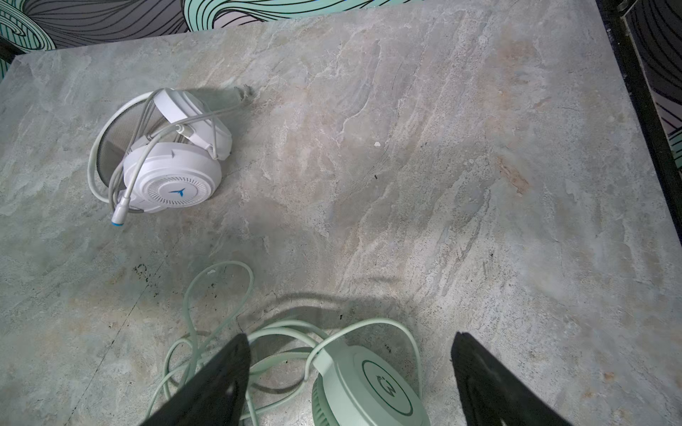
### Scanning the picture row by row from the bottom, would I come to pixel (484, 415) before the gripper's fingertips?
yes

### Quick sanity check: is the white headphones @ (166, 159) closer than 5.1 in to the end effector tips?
no

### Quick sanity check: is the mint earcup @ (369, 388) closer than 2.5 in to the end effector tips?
no

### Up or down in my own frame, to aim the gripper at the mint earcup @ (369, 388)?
down

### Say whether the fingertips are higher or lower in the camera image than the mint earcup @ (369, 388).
higher

